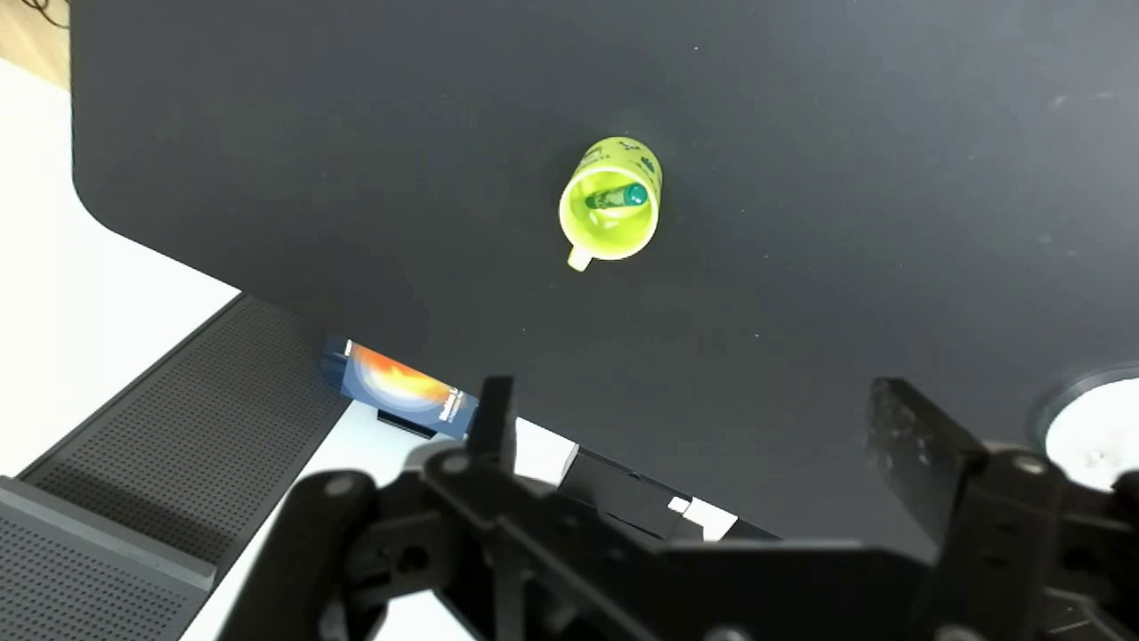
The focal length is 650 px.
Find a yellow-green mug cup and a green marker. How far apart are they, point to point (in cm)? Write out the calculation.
Yellow-green mug cup: at (618, 163), depth ≈ 55.6 cm
Green marker: at (626, 197), depth ≈ 54.7 cm
Difference across the image ≈ 3.1 cm
Depth difference = 55.6 - 54.7 = 0.9 cm
Distance = sqrt(difference across the image^2 + depth difference^2) = sqrt(3.1^2 + 0.9^2) = 3.2 cm
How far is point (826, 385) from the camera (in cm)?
74.1
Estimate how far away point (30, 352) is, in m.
1.175
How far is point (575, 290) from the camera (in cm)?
72.7
